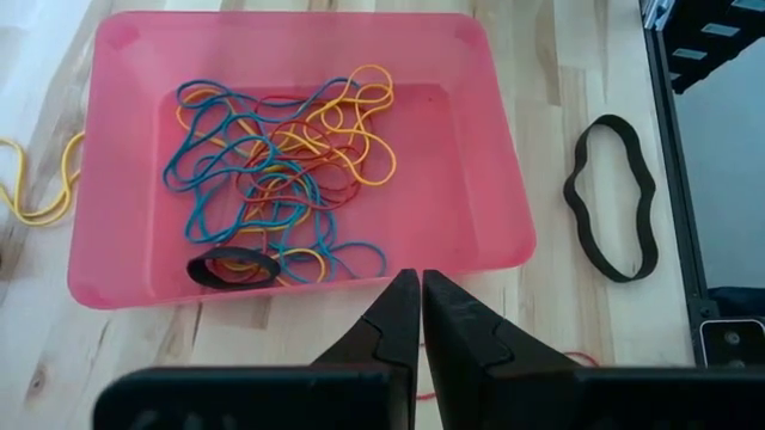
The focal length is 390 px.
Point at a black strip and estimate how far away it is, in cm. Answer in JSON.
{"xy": [610, 121], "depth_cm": 34.3}
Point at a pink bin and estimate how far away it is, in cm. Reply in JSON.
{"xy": [445, 216], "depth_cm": 29.9}
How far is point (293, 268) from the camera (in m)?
0.270
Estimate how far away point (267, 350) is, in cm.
25.4
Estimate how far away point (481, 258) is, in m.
0.292
